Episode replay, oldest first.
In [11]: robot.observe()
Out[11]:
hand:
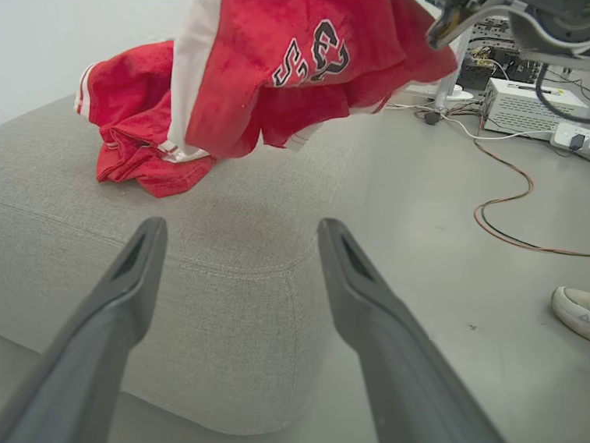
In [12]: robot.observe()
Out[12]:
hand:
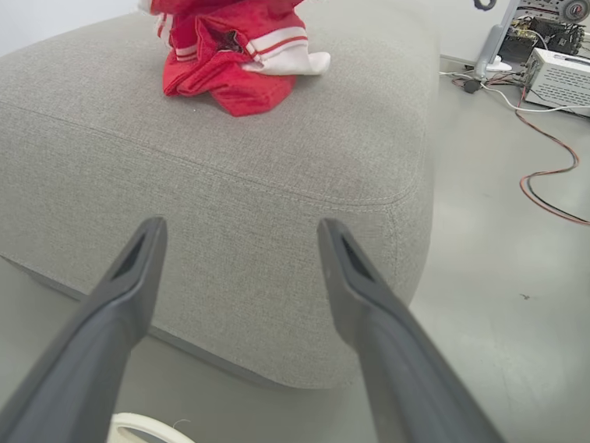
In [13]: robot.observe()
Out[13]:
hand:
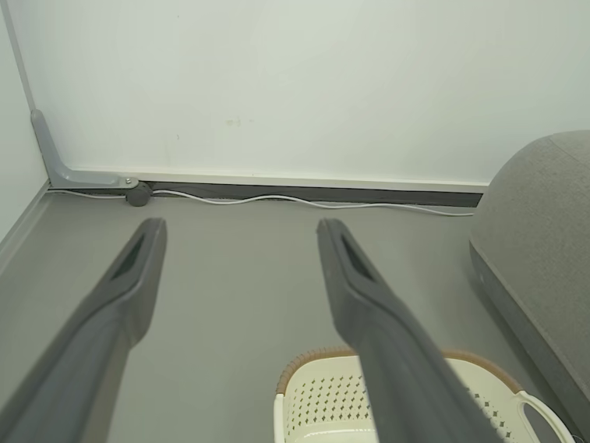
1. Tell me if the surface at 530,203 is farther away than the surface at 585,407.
Yep.
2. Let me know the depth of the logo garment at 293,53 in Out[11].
9.5 in.
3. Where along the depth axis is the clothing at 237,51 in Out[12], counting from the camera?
12.3 in.
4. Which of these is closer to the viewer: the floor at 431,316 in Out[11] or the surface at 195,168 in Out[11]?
The surface at 195,168 in Out[11].
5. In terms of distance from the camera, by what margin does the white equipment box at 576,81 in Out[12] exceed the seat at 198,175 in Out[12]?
41.7 in.
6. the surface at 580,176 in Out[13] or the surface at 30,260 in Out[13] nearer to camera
The surface at 580,176 in Out[13].
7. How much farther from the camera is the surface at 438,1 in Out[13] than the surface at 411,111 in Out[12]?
10.6 in.
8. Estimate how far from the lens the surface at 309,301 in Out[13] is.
27.8 in.
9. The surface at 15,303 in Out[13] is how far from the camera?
23.6 in.
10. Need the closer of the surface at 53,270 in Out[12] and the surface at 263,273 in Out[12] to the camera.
The surface at 263,273 in Out[12].
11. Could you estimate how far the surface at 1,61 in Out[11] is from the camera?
25.9 in.
